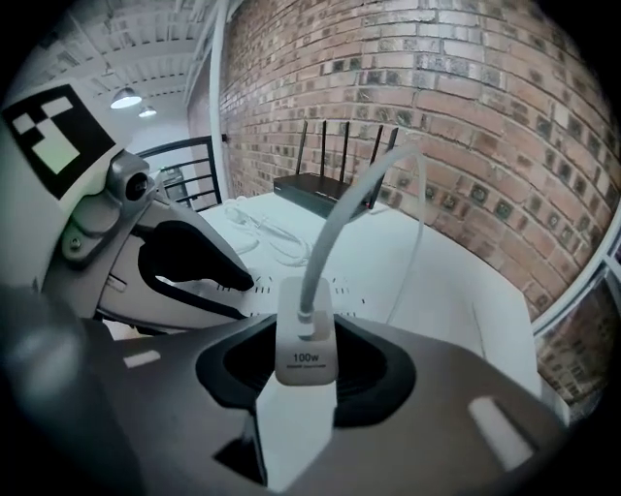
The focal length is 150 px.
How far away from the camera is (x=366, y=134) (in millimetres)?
383

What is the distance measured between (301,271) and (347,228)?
0.16 m

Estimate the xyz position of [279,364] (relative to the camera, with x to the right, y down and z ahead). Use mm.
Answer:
(-17, 70, 70)

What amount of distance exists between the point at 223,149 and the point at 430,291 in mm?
1914

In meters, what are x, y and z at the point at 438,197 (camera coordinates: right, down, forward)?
(0.349, -0.130, 0.315)

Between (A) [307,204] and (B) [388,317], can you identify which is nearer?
(B) [388,317]

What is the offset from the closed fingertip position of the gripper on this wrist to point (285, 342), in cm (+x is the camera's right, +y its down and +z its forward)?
(-0.7, 0.5, -3.0)

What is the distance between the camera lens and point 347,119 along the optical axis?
0.40 meters

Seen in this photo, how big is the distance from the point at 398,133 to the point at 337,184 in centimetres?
23.7

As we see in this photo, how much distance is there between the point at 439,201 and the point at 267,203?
1.534ft

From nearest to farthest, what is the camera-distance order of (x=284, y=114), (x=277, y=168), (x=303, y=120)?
(x=303, y=120)
(x=284, y=114)
(x=277, y=168)

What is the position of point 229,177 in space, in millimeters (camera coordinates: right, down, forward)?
(-916, -764, 1466)

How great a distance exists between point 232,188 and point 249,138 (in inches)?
32.62

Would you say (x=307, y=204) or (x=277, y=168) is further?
(x=277, y=168)

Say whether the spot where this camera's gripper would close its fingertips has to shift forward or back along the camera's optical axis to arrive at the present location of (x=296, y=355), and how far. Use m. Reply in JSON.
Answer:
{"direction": "back", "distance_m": 0.033}

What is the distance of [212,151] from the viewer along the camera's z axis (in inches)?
45.46

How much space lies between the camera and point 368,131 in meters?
0.38

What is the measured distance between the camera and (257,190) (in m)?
1.07

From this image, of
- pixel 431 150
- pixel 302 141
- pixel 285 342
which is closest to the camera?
pixel 285 342

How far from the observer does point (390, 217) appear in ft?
1.23

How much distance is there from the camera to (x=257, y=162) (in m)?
0.91

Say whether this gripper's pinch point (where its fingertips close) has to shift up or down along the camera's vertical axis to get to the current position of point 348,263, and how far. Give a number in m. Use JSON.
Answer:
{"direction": "up", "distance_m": 0.024}

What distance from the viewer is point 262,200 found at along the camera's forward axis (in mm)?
384

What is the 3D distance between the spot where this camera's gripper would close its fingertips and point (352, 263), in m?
0.14

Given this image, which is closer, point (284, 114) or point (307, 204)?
point (307, 204)

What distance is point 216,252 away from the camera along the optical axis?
11.8 centimetres

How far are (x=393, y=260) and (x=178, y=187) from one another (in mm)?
1806
